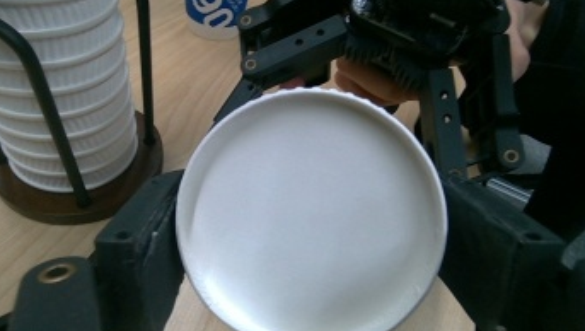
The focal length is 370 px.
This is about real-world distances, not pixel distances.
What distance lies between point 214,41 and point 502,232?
364mm

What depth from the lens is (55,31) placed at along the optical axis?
0.478ft

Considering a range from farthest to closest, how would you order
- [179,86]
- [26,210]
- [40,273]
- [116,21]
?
[179,86], [26,210], [116,21], [40,273]

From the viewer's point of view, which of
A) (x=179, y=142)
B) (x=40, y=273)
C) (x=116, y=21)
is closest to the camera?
(x=40, y=273)

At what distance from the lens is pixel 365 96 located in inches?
8.00

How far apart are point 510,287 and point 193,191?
0.211 ft

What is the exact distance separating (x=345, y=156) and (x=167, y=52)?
12.63 inches

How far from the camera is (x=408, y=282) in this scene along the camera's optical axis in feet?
0.259

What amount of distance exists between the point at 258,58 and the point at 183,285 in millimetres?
133

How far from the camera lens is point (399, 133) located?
78mm

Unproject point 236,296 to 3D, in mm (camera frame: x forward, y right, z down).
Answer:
(80, -13, 29)

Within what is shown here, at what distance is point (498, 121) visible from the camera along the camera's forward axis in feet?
0.478

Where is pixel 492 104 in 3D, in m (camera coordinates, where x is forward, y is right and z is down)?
(0.148, 0.077, -0.023)

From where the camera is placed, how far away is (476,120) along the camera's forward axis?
0.518ft

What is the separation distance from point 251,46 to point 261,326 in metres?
0.133

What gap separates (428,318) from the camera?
226 millimetres

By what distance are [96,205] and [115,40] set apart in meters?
0.099

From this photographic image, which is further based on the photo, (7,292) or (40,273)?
(7,292)

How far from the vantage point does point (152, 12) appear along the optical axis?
1.293ft

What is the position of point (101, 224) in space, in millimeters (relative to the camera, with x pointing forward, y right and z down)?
(217, -117, 36)

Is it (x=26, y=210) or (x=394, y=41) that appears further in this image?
(x=26, y=210)

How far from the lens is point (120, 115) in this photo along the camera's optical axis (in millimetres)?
205

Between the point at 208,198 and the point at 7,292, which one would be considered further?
the point at 7,292
